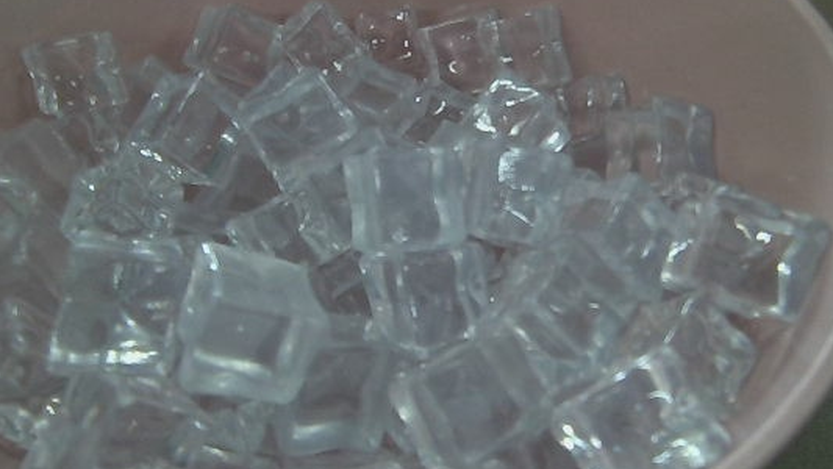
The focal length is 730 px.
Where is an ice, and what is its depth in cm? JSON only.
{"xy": [252, 324], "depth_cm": 13.1}
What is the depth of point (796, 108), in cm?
15.1
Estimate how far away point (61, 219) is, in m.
0.16
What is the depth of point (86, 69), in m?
0.18
